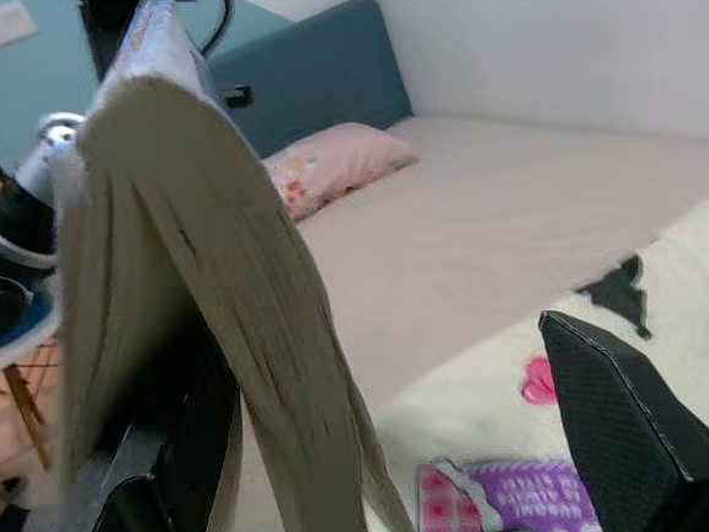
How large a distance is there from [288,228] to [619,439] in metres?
0.061

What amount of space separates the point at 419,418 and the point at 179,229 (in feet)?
1.921

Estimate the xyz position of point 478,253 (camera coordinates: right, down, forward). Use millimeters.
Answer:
(224, -24, 912)

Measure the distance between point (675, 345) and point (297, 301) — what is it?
2.161ft

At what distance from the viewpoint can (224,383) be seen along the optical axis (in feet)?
0.286

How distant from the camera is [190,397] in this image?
0.075m

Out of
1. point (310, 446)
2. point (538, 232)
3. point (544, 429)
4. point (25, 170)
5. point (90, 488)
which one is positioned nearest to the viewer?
point (90, 488)

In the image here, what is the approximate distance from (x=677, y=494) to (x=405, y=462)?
53.8 centimetres

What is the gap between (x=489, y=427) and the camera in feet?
1.879

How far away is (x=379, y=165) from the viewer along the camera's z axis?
131.0 cm

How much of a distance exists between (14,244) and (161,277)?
357mm

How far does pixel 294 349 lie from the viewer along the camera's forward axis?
0.080 meters

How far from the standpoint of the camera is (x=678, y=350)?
59.1 centimetres

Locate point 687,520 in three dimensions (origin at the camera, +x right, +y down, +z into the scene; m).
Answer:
(0.044, 0.033, 0.066)

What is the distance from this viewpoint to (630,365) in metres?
0.080

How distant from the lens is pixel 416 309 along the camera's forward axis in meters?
0.845

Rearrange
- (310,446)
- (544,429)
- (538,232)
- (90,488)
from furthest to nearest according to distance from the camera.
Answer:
(538,232), (544,429), (310,446), (90,488)

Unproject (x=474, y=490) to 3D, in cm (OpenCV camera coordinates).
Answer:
(12.3, 23.2, 51.7)

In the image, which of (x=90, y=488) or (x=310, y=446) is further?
(x=310, y=446)

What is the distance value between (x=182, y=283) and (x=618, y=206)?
0.961m

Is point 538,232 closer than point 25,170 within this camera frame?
No

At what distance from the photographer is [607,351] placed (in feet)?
0.274

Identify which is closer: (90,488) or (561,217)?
(90,488)
